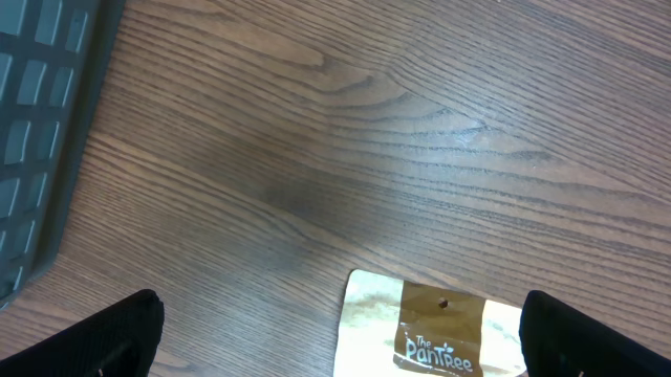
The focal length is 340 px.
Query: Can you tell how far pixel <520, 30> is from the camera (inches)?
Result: 10 inches
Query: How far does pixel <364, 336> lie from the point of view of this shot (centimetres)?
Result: 29 centimetres
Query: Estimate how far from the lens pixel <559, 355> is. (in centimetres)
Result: 8 centimetres
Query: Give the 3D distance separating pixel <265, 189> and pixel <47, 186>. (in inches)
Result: 6 inches
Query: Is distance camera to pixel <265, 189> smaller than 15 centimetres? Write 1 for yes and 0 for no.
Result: 0
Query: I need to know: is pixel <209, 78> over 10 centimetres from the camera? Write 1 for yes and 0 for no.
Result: 1
